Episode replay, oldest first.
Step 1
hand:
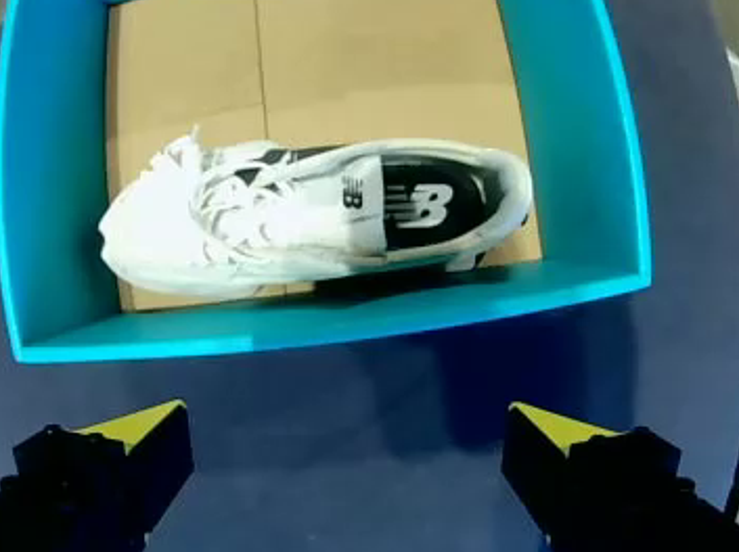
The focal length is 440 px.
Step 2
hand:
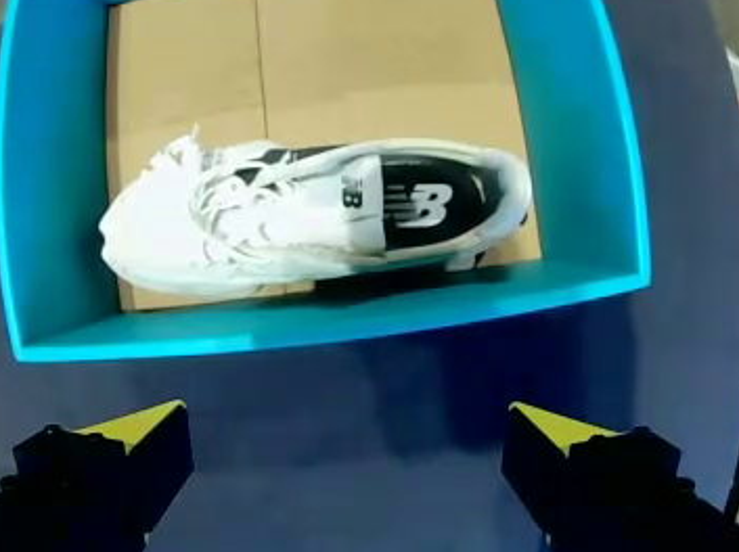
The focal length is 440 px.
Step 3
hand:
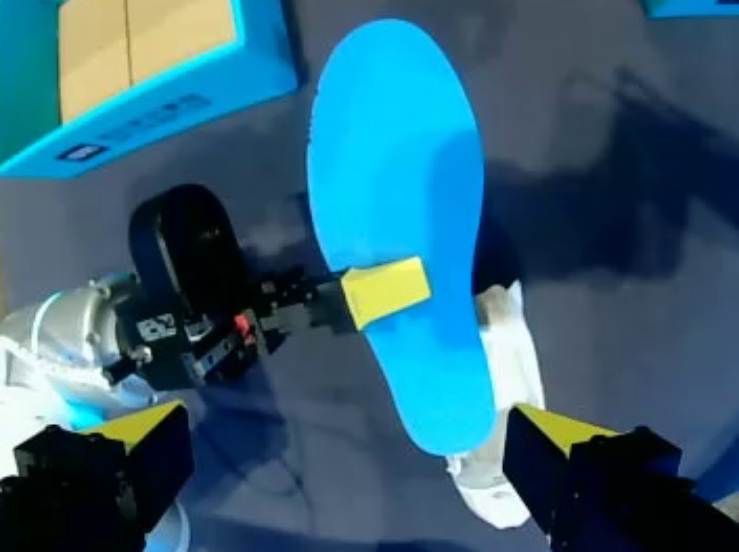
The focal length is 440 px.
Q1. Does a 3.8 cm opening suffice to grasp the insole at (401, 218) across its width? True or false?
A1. false

